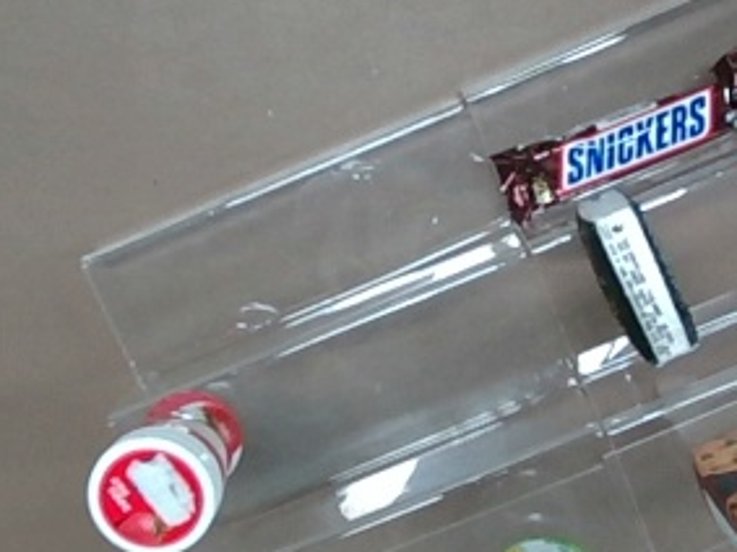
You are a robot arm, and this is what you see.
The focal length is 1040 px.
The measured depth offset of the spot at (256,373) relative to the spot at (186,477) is 17.8 cm.
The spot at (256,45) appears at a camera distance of 57.0 cm.
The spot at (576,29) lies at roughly 55.9 cm from the camera.
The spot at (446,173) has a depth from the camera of 57.0 cm.
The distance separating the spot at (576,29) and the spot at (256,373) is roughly 26.1 cm.
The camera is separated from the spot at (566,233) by 55.2 cm.
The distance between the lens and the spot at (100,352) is 59.7 cm.
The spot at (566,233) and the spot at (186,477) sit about 25.0 cm from each other.
